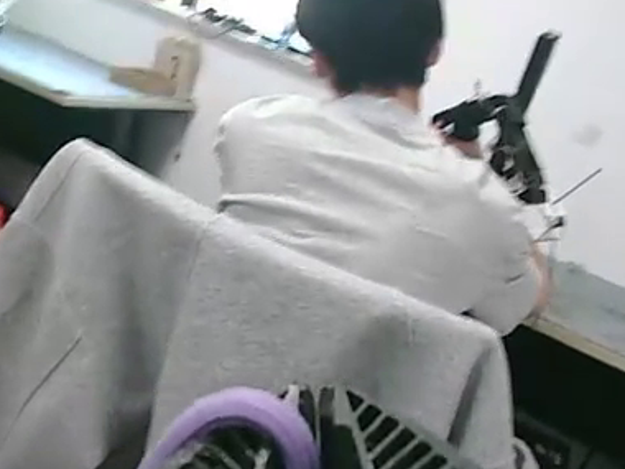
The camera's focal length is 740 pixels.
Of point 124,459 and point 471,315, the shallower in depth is point 124,459.
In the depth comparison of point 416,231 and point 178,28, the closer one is point 416,231.
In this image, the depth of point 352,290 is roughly 0.609 m.
